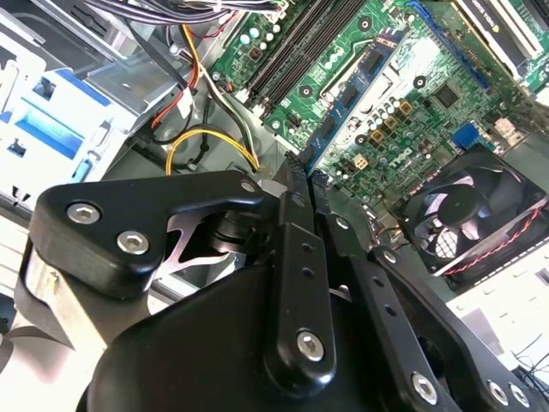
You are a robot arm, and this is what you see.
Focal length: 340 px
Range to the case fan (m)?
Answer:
Estimated at 0.257 meters.
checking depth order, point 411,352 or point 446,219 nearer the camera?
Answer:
Point 411,352 is in front.
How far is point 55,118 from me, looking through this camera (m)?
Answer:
About 0.179 meters from the camera.
